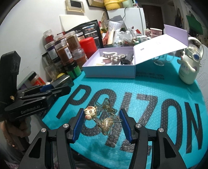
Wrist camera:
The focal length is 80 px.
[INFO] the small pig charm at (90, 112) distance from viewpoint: 11 centimetres
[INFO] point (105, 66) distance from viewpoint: 30 centimetres
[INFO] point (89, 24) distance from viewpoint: 42 centimetres
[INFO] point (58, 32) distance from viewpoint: 40 centimetres
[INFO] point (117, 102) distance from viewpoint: 24 centimetres
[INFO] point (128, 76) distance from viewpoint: 30 centimetres
